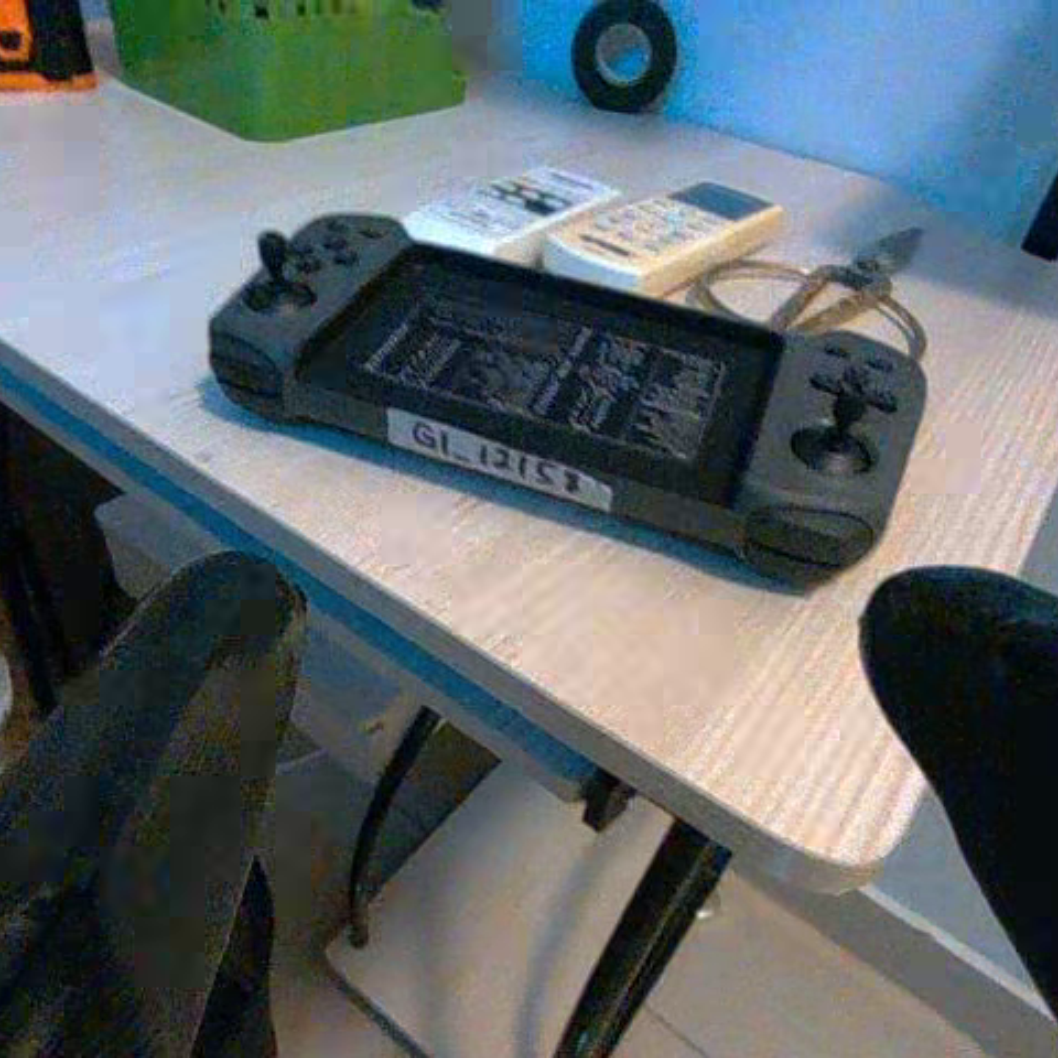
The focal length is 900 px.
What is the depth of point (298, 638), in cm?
10.1
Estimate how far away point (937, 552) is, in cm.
26.9
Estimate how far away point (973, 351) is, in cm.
37.9
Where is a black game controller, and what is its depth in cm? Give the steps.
Position in the image: (746, 439)
Endpoints: (251, 278), (901, 482)
Apparent size = √((901 − 251)² + (482 − 278)²) = 681 px
True size ≈ 20.0 cm
Distance = focal length × true size ÷ apparent size = 900 × 20.0 ÷ 681 = 26.4 cm
